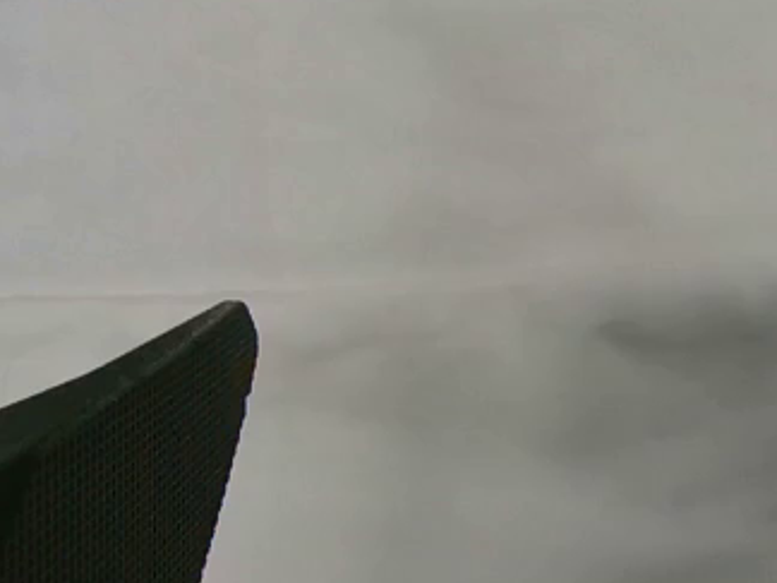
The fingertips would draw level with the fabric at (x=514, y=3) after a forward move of 8.8cm.
